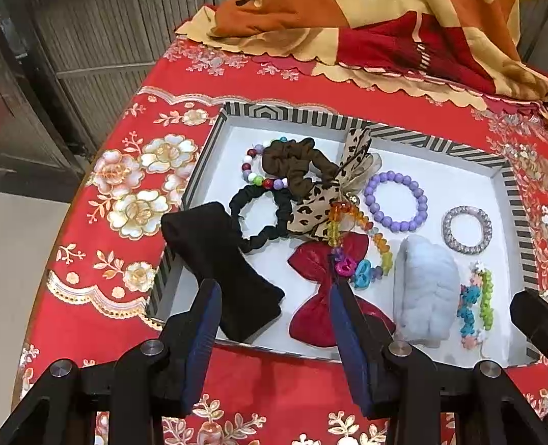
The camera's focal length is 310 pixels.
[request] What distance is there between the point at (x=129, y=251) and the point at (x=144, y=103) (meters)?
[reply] 0.20 m
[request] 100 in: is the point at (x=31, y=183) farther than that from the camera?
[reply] no
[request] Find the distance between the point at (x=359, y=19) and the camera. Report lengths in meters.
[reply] 0.41 m
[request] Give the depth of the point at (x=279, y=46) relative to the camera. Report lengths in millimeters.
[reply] 409 mm
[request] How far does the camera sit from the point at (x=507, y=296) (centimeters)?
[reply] 24 cm
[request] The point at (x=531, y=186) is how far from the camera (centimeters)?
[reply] 31 cm
